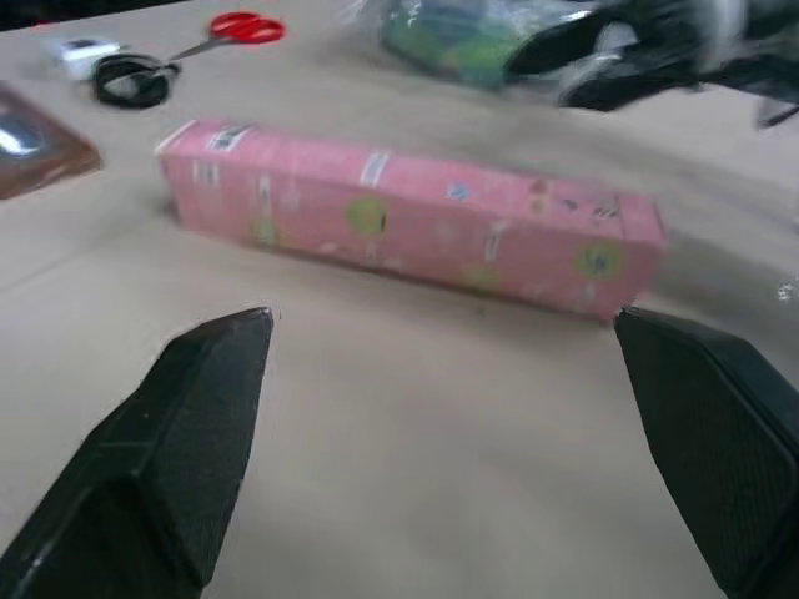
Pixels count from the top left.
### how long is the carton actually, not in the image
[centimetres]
26.6 centimeters

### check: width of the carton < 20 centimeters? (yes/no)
yes

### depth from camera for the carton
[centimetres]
25.5 centimeters

